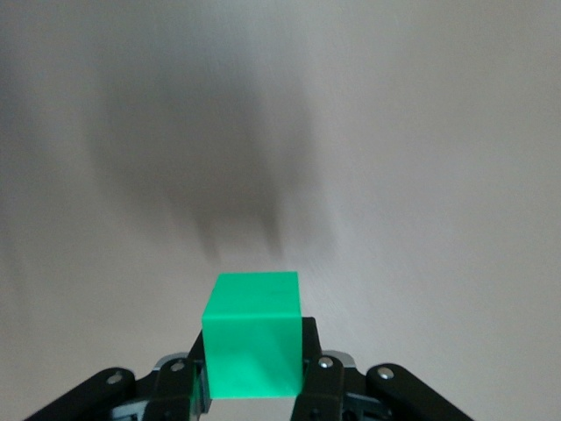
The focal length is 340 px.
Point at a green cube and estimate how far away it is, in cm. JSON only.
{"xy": [252, 316], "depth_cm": 12.0}
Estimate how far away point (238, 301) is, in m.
0.130
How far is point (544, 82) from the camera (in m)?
0.222
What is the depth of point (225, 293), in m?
0.136
